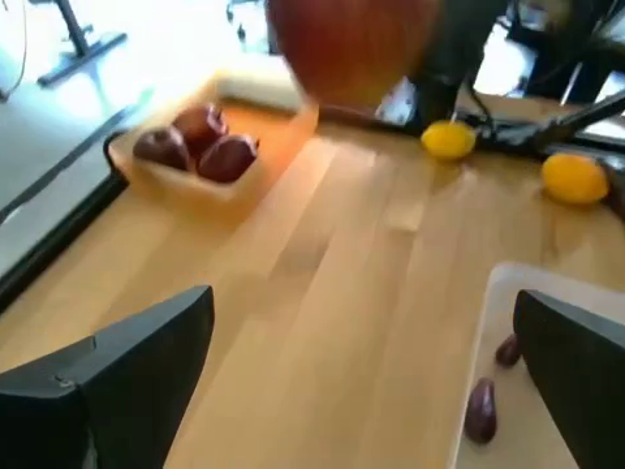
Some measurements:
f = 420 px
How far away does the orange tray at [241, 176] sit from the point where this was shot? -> 472 millimetres.
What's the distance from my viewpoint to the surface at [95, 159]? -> 2053 millimetres.
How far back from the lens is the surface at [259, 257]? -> 477 millimetres.
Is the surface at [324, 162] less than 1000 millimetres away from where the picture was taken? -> Yes.
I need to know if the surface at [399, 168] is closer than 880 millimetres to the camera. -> Yes.
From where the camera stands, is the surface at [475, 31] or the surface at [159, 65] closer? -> The surface at [475, 31].
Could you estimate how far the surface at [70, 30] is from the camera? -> 2764 millimetres.
